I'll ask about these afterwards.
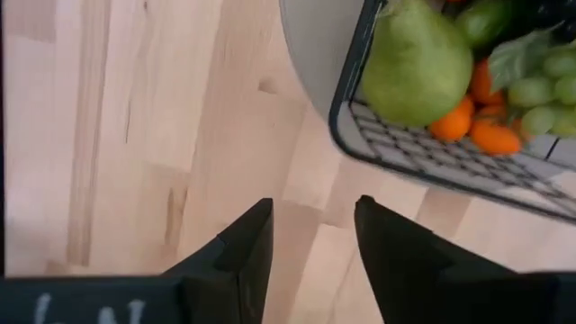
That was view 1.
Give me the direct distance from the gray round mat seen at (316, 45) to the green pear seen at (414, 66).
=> 96 millimeters.
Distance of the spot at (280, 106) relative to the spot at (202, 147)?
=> 87 millimeters.
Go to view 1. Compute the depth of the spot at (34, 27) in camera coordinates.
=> 255 millimeters.
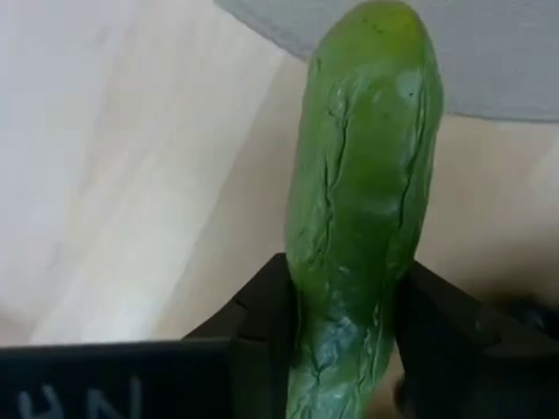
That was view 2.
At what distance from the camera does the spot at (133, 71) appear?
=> 135 millimeters.
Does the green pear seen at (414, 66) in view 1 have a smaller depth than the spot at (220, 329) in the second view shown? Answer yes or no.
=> No.
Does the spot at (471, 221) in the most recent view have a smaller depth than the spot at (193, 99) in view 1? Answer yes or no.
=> Yes.
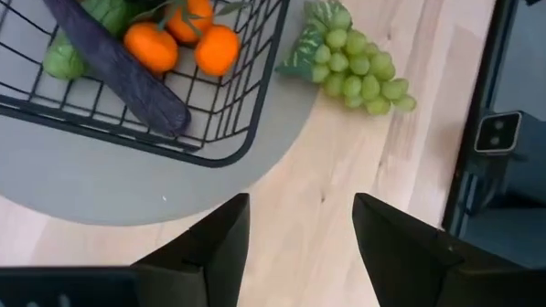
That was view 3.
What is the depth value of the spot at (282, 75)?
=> 311 millimeters.
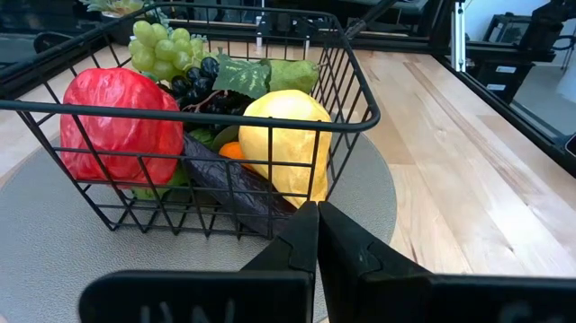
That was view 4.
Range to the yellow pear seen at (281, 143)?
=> 193 millimeters.
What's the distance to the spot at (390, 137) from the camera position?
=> 396 millimeters.
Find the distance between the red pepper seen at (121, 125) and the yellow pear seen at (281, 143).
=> 99 millimeters.
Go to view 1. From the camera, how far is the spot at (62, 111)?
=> 275 millimeters.
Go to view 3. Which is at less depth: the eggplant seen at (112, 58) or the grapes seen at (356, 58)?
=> The eggplant.
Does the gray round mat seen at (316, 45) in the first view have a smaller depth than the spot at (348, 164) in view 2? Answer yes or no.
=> No.
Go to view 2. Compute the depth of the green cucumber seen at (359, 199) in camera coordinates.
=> 77 millimeters.
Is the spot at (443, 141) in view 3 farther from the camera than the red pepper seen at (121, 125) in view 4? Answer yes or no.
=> Yes.
